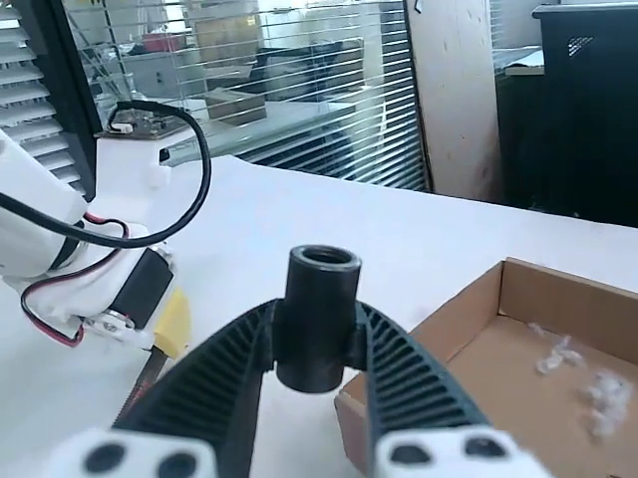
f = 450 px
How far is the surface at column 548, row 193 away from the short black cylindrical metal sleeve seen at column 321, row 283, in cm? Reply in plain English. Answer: Measured point to point, the surface at column 548, row 193 and the short black cylindrical metal sleeve seen at column 321, row 283 are 62.3 centimetres apart.
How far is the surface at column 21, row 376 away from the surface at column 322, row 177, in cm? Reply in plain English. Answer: Measured point to point, the surface at column 21, row 376 and the surface at column 322, row 177 are 39.1 centimetres apart.
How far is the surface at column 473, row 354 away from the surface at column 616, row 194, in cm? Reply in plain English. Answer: Measured point to point, the surface at column 473, row 354 and the surface at column 616, row 194 are 43.1 centimetres apart.
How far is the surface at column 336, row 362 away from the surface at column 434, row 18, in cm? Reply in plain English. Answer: Measured point to point, the surface at column 336, row 362 and the surface at column 434, row 18 are 87.1 centimetres apart.
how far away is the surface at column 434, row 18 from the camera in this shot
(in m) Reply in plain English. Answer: The surface at column 434, row 18 is at a depth of 0.837 metres.
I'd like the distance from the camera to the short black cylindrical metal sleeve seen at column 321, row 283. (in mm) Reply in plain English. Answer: The depth of the short black cylindrical metal sleeve seen at column 321, row 283 is 104 millimetres.
